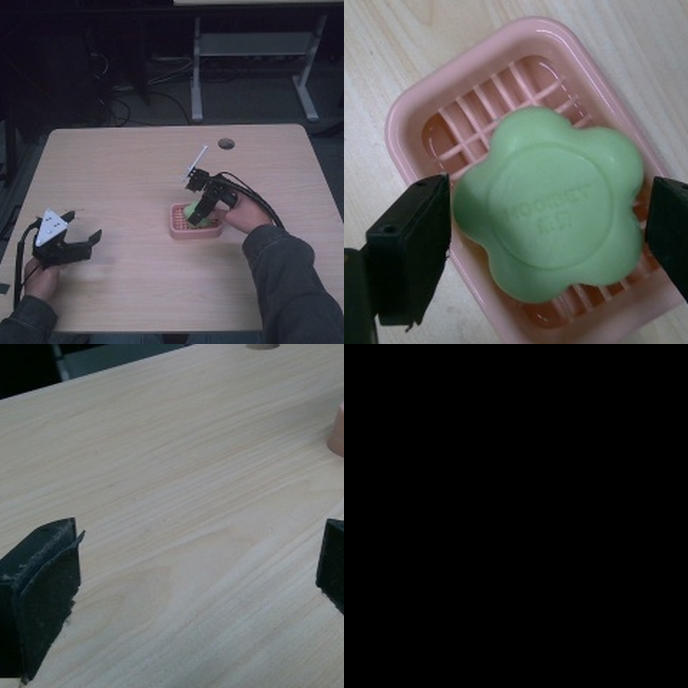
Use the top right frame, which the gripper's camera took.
For a two-finger grasp, how wide is the pale green flower-shaped soap bar at 552,201?
5.5 cm
which one closer to camera, the pink slatted plastic soap dish at 423,121 or the pale green flower-shaped soap bar at 552,201?
the pale green flower-shaped soap bar
